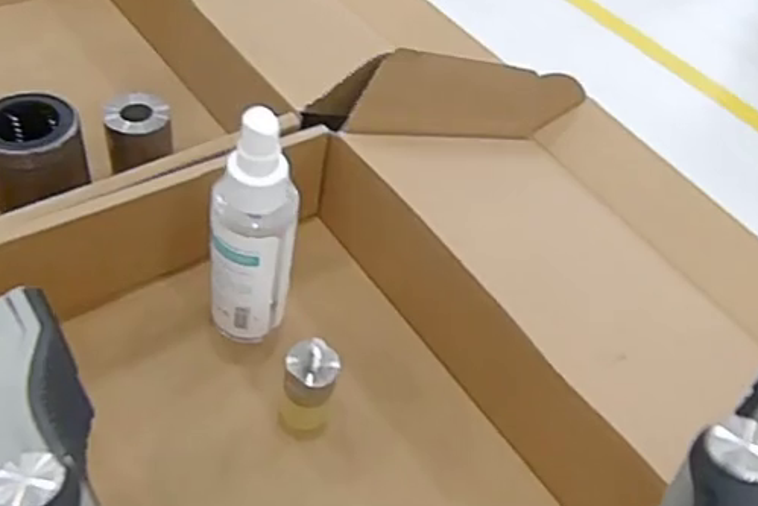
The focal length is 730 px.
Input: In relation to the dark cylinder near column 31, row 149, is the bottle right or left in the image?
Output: Right
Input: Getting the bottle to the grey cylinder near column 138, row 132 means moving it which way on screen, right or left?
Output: Left
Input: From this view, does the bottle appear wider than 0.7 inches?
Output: Yes
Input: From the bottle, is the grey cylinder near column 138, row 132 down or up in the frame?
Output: Up
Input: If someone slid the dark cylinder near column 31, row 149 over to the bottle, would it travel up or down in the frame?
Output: Down
